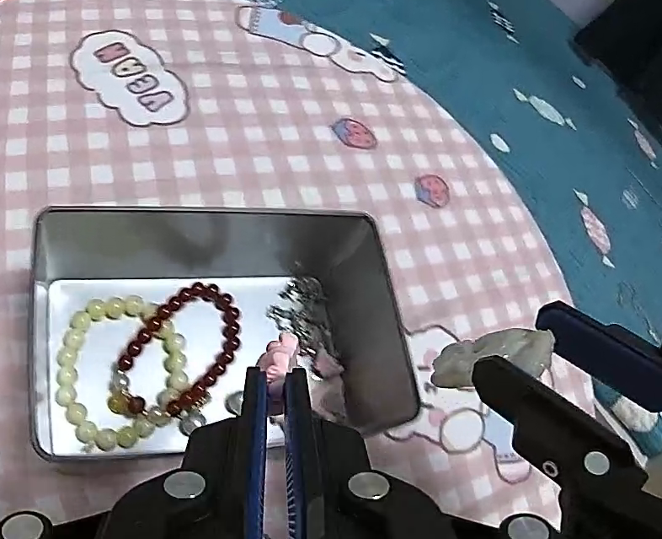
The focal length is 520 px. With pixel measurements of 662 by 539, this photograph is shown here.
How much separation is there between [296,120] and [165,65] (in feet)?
0.315

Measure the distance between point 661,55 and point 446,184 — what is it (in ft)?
4.036

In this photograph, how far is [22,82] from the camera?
10.36 inches

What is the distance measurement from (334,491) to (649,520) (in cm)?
7.4

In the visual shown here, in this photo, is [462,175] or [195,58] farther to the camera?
[462,175]

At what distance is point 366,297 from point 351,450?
14.3 cm

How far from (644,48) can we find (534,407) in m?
1.478

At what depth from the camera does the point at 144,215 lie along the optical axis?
0.190 m

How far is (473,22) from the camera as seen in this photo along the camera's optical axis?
111.3 cm

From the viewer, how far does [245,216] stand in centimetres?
20.8

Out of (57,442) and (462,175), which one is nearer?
(57,442)

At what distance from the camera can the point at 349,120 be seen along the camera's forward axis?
35.3cm

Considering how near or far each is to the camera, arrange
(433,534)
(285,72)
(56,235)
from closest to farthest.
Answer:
(433,534)
(56,235)
(285,72)

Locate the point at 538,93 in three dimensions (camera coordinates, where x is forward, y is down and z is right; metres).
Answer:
(1.070, -0.394, 0.483)

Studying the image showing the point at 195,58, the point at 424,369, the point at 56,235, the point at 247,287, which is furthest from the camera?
the point at 195,58

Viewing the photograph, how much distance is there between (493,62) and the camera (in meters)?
1.049

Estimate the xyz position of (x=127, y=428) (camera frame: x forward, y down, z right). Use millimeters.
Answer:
(205, 70, -87)

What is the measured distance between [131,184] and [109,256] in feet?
0.217

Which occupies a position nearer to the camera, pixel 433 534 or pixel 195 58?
pixel 433 534

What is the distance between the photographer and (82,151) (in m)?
0.261

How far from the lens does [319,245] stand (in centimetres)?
24.7

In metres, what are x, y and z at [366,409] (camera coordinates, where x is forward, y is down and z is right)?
(0.234, 0.064, 0.017)

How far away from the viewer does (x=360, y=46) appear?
876 millimetres
